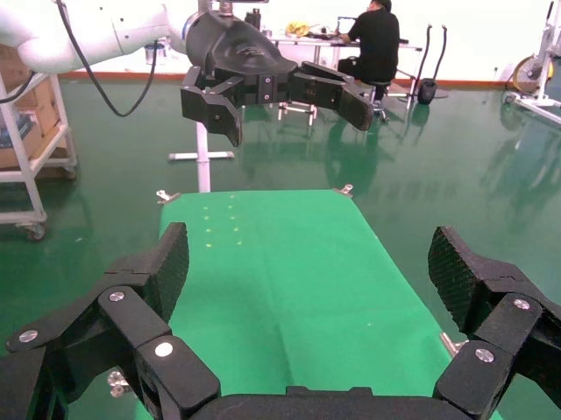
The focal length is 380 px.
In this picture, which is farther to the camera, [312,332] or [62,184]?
[62,184]

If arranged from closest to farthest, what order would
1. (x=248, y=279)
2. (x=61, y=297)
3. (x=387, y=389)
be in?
(x=387, y=389) → (x=248, y=279) → (x=61, y=297)

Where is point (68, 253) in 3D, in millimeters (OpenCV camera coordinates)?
(-1015, 209, 1841)

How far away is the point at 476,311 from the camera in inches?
4.53

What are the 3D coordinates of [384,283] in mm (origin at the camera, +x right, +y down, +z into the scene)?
(233, 164, 851)

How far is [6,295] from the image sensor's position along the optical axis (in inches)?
63.63

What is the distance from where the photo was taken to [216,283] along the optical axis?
0.858m

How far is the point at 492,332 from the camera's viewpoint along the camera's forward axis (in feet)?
0.286

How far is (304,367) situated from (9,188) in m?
2.215

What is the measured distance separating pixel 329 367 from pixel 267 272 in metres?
0.280

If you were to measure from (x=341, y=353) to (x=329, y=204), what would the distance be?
0.521 metres

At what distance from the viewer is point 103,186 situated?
2.394 meters

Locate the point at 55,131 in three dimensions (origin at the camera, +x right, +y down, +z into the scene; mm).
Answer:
(-1259, -440, 2157)

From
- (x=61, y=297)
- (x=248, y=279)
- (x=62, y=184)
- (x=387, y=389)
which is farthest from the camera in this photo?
(x=62, y=184)

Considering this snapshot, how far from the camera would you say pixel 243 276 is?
0.880 metres

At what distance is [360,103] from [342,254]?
657mm

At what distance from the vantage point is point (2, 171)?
1.735m

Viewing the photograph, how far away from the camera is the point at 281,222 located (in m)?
1.055

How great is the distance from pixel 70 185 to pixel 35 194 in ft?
1.995

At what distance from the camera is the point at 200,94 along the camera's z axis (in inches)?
11.12

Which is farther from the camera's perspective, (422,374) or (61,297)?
(61,297)

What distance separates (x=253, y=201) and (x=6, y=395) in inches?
42.66

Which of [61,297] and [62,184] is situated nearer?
[61,297]
